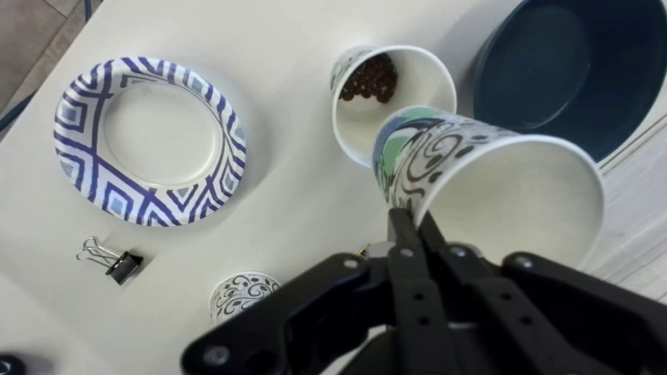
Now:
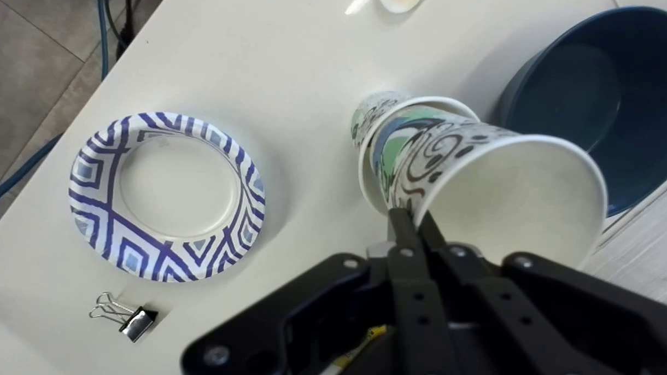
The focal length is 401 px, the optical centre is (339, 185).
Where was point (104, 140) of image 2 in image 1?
[87, 83]
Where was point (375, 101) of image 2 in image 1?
[352, 53]
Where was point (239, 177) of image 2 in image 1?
[221, 126]
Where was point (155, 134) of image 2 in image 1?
[138, 80]
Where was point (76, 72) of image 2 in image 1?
[59, 28]
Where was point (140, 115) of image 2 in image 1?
[122, 59]
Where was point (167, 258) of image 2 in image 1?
[151, 203]
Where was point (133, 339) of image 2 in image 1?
[119, 282]
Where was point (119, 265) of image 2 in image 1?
[104, 208]
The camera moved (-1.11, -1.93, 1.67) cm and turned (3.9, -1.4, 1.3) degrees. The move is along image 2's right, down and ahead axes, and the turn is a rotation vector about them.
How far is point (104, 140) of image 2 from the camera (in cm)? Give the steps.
Match in image 1: (87, 83)
Lens distortion: small
Corrected for the turn = (87, 83) rotated by (-3.9, 1.4, -1.3) degrees = (102, 118)
Shift in y = 118 − 140 = -22 px
Pixels from centre = 118 − 185 = -67 px
Depth = (focal length × move down − pixels from centre × move ahead) / shift = (401 × (-1.93) − (-67) × 1.67) / (-22) = (-773.93 − (-111.89)) / (-22) = -662.04 / (-22) = 30.1 cm
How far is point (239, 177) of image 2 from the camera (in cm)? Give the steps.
Match in image 1: (221, 126)
Lens distortion: small
Corrected for the turn = (221, 126) rotated by (-3.9, 1.4, -1.3) degrees = (231, 156)
Shift in y = 156 − 177 = -21 px
Pixels from centre = 156 − 185 = -29 px
Depth = (focal length × move down − pixels from centre × move ahead) / shift = (401 × (-1.93) − (-29) × 1.67) / (-21) = (-773.93 − (-48.43)) / (-21) = -725.5 / (-21) = 34.5 cm
